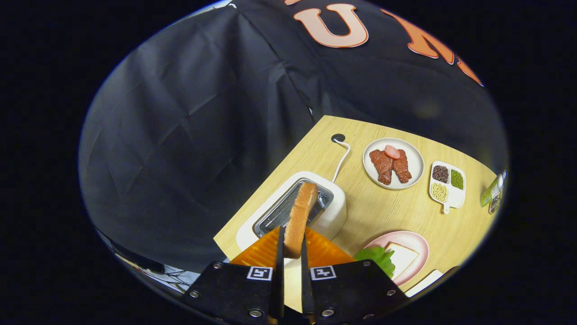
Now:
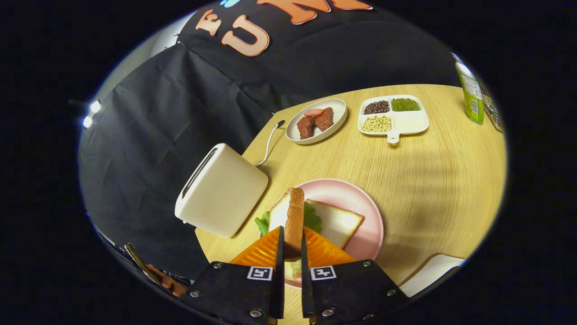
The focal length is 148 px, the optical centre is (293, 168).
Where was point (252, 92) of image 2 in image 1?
[297, 80]
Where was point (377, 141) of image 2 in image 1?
[435, 206]
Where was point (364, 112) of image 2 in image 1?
[433, 174]
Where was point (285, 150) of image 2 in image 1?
[357, 182]
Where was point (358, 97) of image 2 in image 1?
[424, 149]
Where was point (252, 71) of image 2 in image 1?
[308, 58]
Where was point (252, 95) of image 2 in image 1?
[295, 83]
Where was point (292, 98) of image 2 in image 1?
[338, 102]
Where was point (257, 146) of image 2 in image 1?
[309, 155]
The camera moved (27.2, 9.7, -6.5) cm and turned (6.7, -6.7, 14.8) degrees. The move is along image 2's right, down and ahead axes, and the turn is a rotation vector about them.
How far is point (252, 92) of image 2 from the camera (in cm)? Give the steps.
Match in image 1: (297, 80)
Lens distortion: too large to triangulate
Estimated depth ~ 94.8 cm
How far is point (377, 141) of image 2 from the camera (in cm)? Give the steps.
Match in image 1: (435, 206)
Lens distortion: too large to triangulate
Estimated depth ~ 25.3 cm
